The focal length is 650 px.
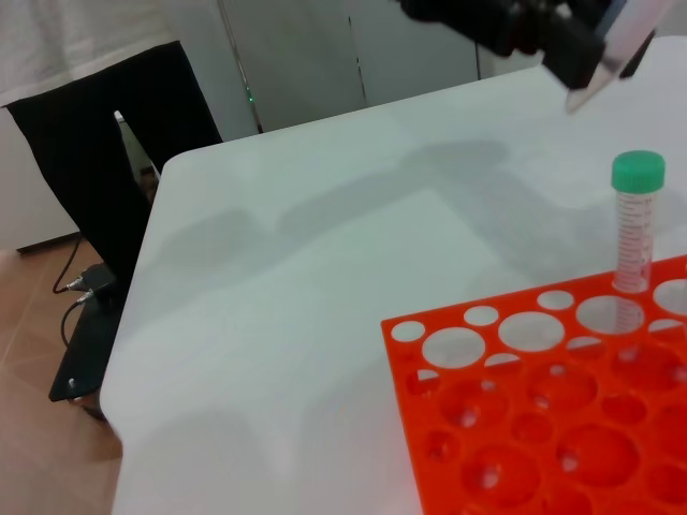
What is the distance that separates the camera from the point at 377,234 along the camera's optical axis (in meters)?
0.518

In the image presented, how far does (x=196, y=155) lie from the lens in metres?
0.723

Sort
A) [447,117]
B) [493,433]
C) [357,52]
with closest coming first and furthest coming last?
[493,433]
[447,117]
[357,52]

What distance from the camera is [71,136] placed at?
129.1 centimetres

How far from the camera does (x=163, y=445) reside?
37.1 cm

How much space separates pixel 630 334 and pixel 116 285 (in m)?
1.434

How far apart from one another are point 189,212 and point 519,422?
1.383 feet

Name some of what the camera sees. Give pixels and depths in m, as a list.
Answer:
- floor (41,333): 1.793 m
- corner tube (634,220): 0.285 m
- rack (537,418): 0.263 m

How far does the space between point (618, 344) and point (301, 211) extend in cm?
33.9

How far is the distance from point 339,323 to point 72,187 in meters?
1.099

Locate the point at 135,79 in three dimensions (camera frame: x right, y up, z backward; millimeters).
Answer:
(-442, 369, -1347)

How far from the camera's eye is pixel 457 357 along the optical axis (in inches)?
13.61

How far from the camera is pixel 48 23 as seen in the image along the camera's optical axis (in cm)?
116.0

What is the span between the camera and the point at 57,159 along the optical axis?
1.307 meters

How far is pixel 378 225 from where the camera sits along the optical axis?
0.529 metres

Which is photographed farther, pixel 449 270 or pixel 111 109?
pixel 111 109

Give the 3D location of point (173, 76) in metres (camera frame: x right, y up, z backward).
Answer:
(-0.369, 0.381, -1.362)

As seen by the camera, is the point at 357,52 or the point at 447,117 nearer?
the point at 447,117
